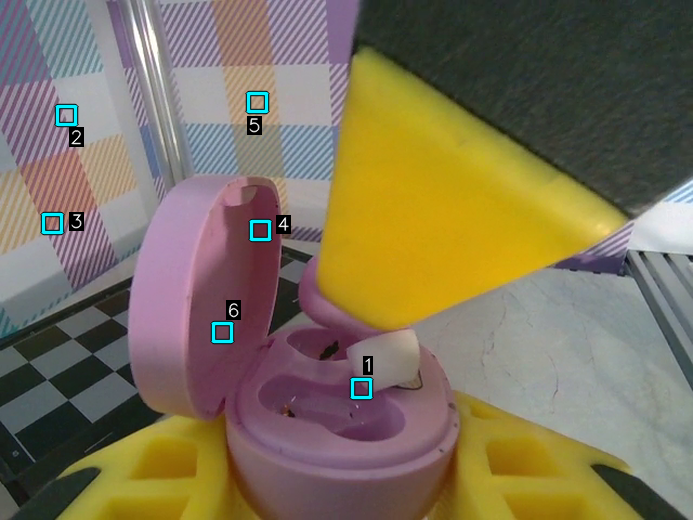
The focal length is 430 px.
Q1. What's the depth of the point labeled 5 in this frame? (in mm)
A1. Roughly 674 mm.

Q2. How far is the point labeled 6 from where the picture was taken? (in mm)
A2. Roughly 80 mm.

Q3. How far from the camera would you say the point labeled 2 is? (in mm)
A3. Roughly 565 mm.

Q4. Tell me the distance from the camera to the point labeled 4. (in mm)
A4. Roughly 92 mm.

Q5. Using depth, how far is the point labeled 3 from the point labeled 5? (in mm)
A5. Roughly 342 mm.

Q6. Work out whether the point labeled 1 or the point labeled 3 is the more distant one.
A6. The point labeled 3.

